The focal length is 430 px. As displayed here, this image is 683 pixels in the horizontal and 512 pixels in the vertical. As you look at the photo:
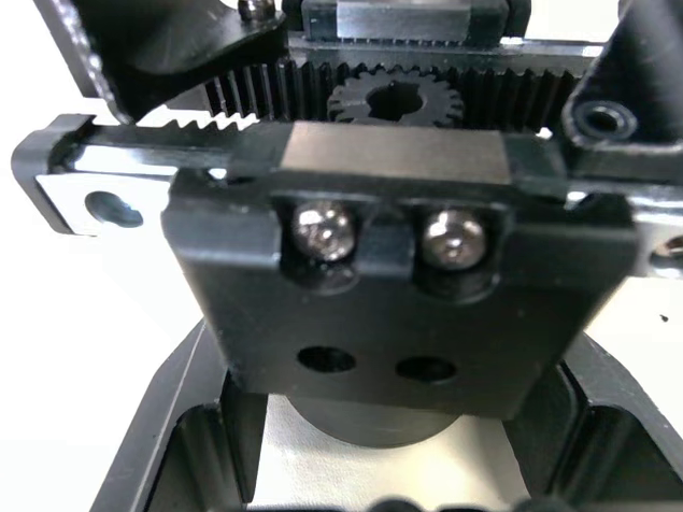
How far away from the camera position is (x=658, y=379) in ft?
0.293

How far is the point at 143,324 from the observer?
0.340 ft

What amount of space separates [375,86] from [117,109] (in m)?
0.035

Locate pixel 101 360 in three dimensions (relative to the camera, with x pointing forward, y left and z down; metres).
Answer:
(0.099, 0.057, 0.025)

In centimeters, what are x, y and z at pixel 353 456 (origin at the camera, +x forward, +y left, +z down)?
(8.5, -0.2, 4.1)

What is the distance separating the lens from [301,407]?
8.4 cm

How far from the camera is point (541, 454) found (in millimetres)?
68

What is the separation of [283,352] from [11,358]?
0.295 ft

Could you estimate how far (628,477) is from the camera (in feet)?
0.189

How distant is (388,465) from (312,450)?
0.016m

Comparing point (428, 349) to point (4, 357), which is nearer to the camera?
point (428, 349)

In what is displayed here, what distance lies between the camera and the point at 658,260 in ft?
0.167

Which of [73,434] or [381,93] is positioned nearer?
[381,93]

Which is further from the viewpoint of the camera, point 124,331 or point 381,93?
point 124,331

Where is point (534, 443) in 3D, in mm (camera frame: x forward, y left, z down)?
(70, -32, 31)

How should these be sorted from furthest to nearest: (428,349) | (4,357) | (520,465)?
(4,357)
(520,465)
(428,349)

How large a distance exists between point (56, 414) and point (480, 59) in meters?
0.110

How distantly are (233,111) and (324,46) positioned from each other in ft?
0.056

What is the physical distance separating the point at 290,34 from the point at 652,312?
0.332 feet

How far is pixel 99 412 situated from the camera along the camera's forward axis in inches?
3.57

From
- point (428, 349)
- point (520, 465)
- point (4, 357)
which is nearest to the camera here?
point (428, 349)

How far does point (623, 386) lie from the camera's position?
0.202 feet

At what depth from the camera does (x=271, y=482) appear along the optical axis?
83 millimetres
